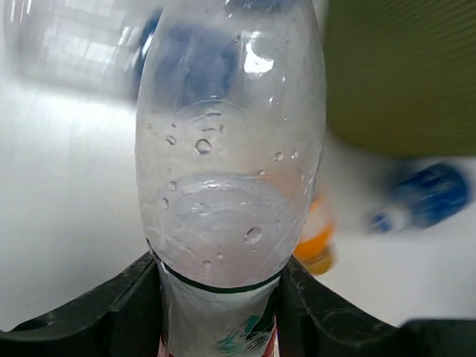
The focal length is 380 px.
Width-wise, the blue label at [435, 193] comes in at seven centimetres.
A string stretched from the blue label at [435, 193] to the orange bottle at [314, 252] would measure seventeen centimetres.
